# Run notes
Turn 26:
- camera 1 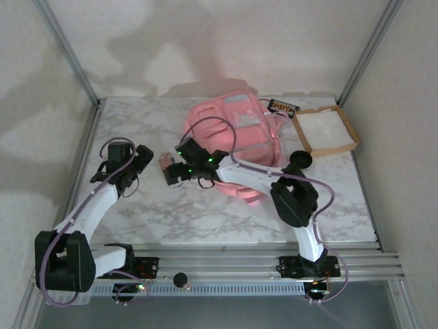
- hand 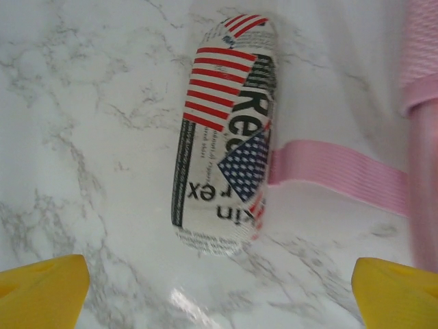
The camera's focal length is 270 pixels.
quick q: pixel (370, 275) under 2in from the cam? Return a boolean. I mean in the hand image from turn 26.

false

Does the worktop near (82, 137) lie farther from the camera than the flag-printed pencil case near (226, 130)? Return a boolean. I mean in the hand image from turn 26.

true

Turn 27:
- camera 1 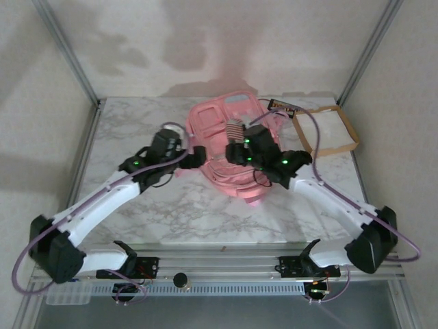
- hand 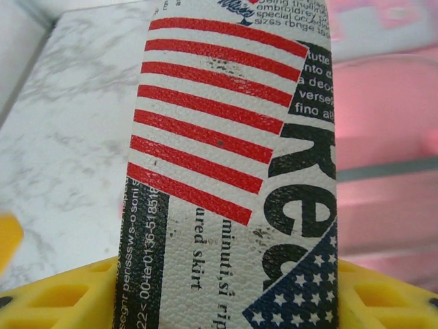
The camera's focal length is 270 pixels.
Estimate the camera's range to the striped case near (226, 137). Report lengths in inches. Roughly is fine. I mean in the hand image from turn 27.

3

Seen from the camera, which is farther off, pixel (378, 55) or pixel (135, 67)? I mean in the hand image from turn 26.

pixel (135, 67)

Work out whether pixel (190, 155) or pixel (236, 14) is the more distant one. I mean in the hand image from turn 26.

pixel (236, 14)

